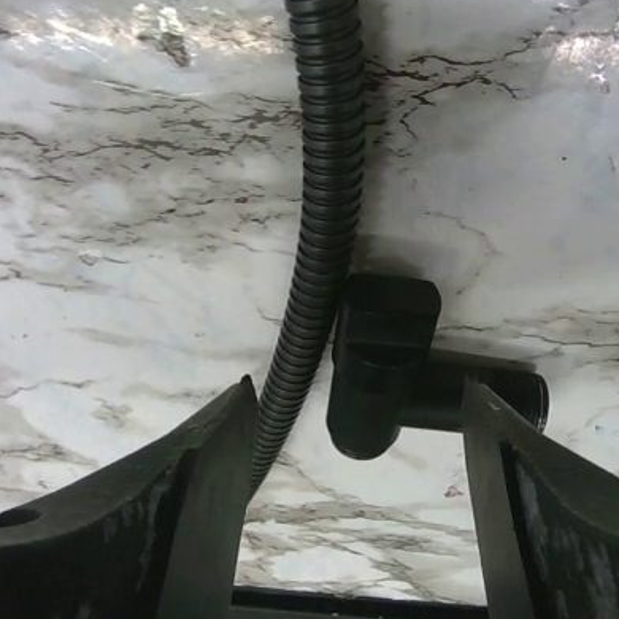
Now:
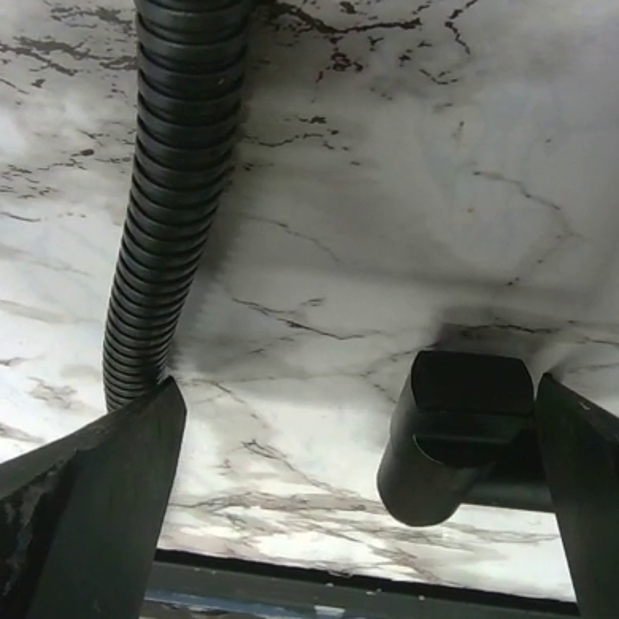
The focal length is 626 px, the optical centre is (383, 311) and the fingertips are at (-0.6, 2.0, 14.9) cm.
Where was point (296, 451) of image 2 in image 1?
[306, 456]
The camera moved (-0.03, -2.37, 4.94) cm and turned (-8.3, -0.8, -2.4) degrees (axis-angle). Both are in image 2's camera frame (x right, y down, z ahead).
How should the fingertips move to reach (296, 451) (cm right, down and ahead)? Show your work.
Match in image 1: (306, 456)
Lens distortion: small
Without the rotation = (306, 456) rotated by (8.3, 0.8, 2.4) degrees = (312, 360)
Shift in y = 360 - 451 = -91 px
Pixels from centre = 360 - 311 = 49 px
Depth = (focal length × move down - pixels from centre × move ahead) / shift = (626 × (-2.37) - 49 × 4.94) / (-91) = (-1483.62 - 242.06) / (-91) = -1725.68 / (-91) = 19.0 cm
Right of the camera = (x - centre x) × depth / focal length = (296 - 383) × 19.0 / 626 = -2.6 cm
Down from the camera = (y - centre y) × depth / focal length = (451 - 311) × 19.0 / 626 = 4.2 cm
Offset = (right, down, depth) - fingertips = (-2.6, 4.2, 19.0) - (-0.6, 2.0, 14.9) = (-2.0, 2.2, 4.1) cm
Is that point where the fingertips would close? no
